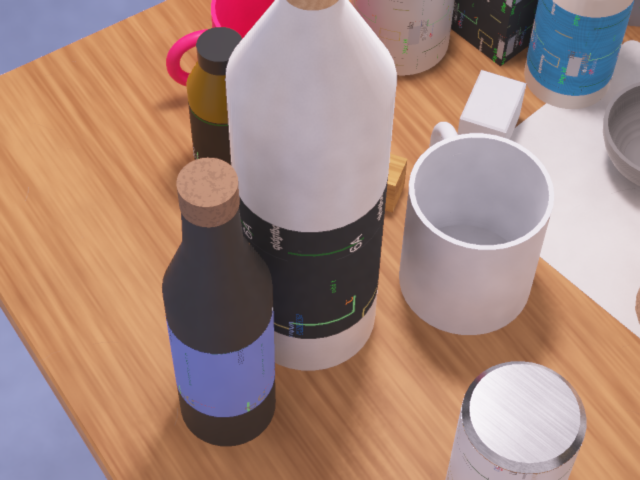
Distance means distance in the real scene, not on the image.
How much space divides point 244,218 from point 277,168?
0.235 feet

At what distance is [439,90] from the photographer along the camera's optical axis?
98.5 centimetres

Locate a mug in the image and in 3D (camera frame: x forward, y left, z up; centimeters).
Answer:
(475, 210), at (89.5, -10.5, 2.0)

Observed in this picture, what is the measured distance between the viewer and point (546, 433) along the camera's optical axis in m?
0.69

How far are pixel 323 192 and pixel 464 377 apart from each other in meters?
0.21

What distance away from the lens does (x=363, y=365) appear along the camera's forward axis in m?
0.85

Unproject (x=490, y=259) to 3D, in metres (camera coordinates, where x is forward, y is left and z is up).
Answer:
(0.792, -0.102, -0.012)

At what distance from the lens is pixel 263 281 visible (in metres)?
0.71

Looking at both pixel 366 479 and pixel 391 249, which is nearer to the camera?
pixel 366 479

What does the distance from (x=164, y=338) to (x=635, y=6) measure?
17.39 inches

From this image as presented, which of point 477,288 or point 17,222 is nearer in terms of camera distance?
point 477,288

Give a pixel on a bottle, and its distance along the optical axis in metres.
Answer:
[219,312], 0.697 metres

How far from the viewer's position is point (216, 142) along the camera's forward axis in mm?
885

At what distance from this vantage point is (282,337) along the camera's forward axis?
2.693 feet

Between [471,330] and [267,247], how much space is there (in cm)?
18.0

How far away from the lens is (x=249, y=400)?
777 millimetres

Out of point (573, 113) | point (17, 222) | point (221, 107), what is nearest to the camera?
point (221, 107)

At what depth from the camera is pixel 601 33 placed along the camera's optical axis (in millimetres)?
910

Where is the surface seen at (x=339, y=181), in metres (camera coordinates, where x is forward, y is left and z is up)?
(0.688, -0.010, 0.030)
